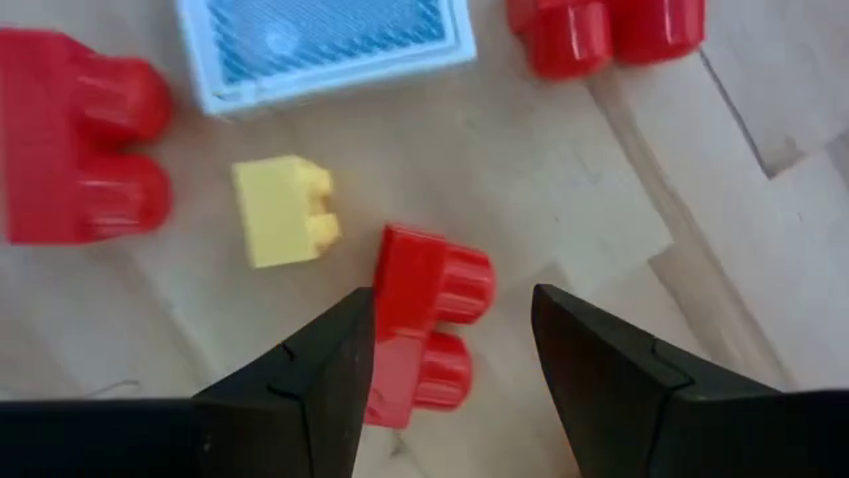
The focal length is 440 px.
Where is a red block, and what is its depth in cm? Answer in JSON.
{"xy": [84, 100], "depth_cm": 13.0}
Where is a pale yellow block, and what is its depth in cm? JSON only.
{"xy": [284, 186], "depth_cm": 13.1}
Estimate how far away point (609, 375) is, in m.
0.072
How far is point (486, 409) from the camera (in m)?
0.172
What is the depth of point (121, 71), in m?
0.134
